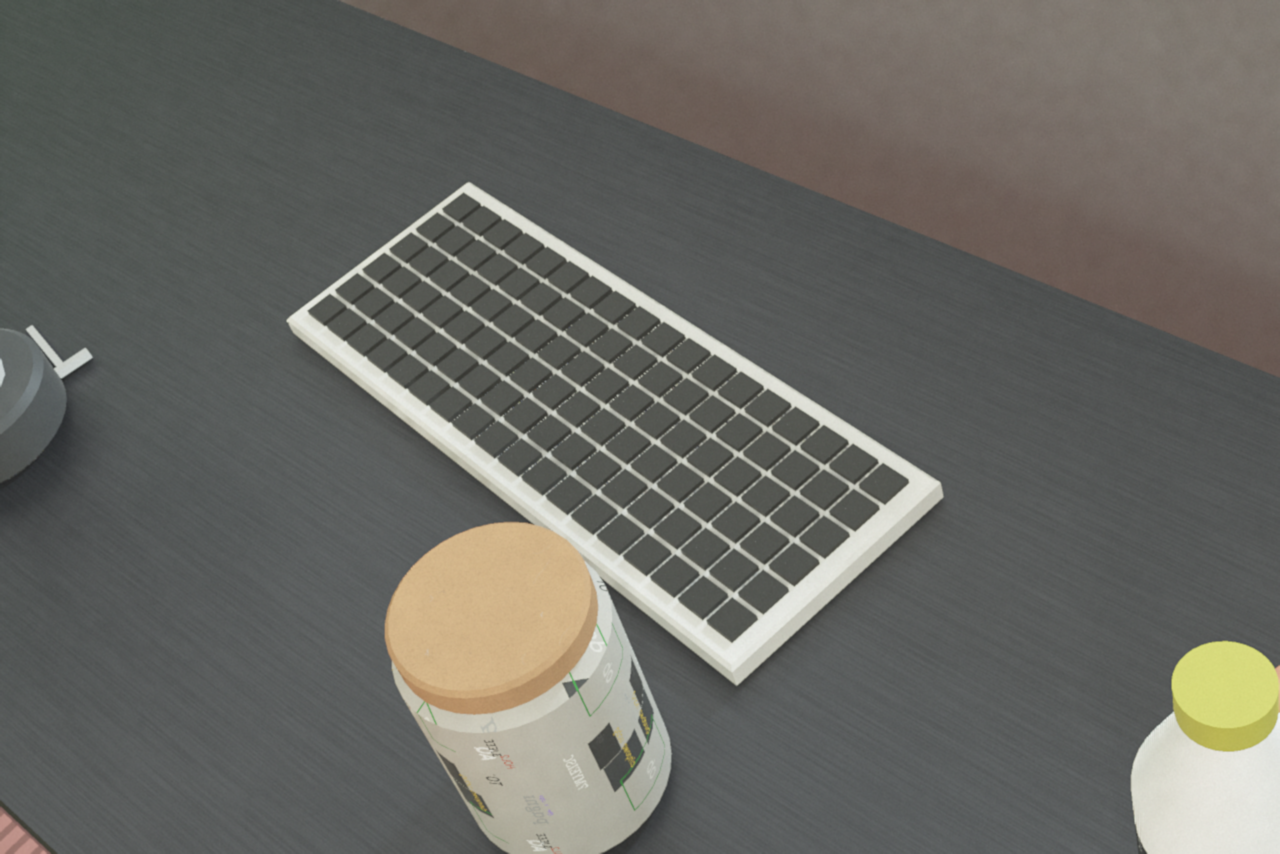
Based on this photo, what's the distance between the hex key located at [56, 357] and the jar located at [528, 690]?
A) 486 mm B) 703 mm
A
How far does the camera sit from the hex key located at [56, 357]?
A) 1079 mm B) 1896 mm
A
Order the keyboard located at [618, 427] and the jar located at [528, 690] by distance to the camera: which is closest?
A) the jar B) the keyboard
A
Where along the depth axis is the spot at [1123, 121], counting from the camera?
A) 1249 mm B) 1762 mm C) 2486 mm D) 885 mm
A
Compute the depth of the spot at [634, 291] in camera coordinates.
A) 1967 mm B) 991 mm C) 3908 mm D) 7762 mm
B
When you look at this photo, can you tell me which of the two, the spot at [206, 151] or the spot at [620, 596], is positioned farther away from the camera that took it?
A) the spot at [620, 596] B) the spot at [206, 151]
B
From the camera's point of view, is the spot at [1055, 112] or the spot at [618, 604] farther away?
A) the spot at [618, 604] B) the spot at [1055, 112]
B
